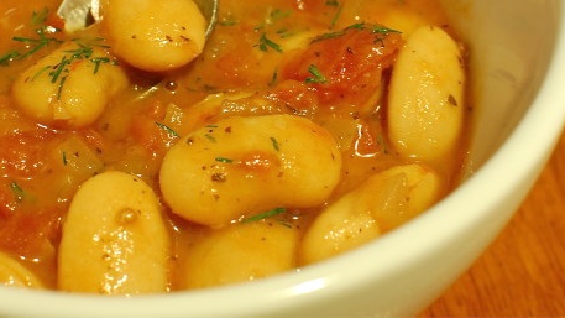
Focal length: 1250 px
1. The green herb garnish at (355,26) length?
0.6 inches
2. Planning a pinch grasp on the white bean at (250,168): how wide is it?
0.6 inches
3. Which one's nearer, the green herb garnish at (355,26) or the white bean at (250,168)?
the white bean
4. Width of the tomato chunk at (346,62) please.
0.5 inches
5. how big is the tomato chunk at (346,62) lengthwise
0.8 inches
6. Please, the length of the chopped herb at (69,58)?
0.5 inches
